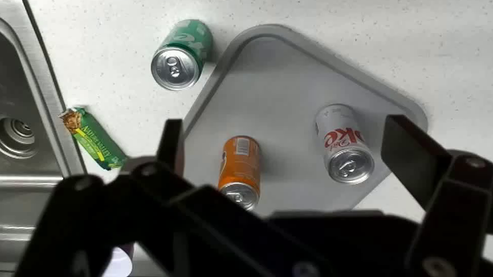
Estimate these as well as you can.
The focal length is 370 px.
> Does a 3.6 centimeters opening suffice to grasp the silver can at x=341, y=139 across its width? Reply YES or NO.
NO
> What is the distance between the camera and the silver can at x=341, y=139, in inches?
18.2 inches
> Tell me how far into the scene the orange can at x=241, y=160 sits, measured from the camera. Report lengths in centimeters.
52.7 centimeters
